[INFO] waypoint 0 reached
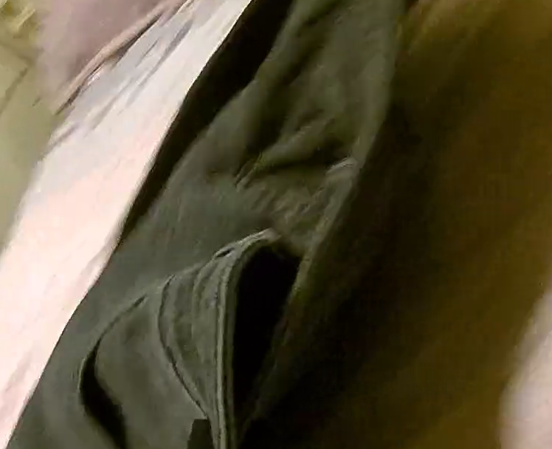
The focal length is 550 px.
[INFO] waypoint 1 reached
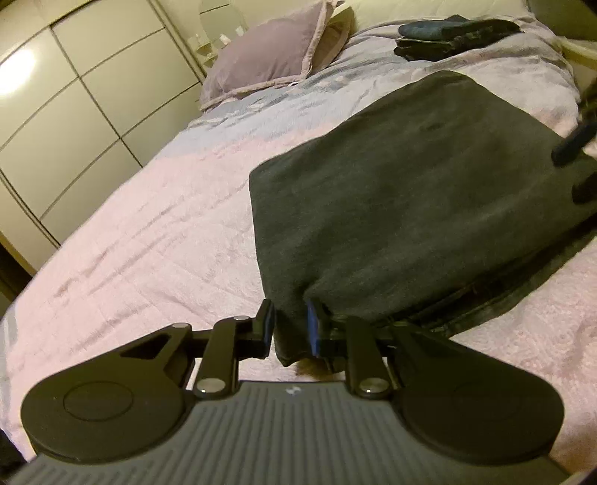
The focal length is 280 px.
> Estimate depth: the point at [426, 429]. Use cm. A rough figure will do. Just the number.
4
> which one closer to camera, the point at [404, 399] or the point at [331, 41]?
point at [404, 399]
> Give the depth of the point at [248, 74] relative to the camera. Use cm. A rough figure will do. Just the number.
96
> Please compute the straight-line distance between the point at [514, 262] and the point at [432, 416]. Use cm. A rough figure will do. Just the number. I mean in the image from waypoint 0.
6
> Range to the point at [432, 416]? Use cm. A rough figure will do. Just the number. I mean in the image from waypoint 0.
16
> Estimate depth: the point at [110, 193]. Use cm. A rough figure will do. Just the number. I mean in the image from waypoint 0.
59
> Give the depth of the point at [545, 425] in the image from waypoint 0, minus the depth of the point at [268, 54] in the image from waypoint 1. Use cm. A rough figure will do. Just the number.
-75
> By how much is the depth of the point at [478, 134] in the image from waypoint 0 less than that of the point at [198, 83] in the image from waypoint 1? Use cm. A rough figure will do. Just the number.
179
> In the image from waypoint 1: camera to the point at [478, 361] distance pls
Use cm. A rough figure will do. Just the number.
6
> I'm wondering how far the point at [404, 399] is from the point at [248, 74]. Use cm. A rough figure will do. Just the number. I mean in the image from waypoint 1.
117
